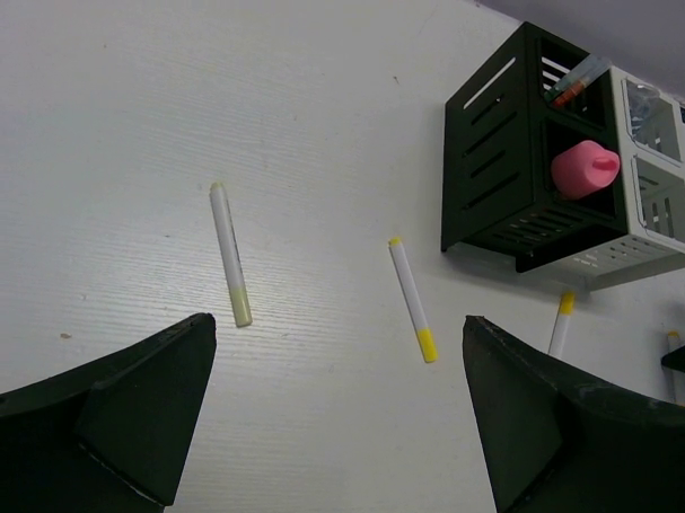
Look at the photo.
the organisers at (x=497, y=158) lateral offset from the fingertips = right: 135mm
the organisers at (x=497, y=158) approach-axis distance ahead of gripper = 256mm
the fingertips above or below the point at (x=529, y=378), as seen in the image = above
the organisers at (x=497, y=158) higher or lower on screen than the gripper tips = higher
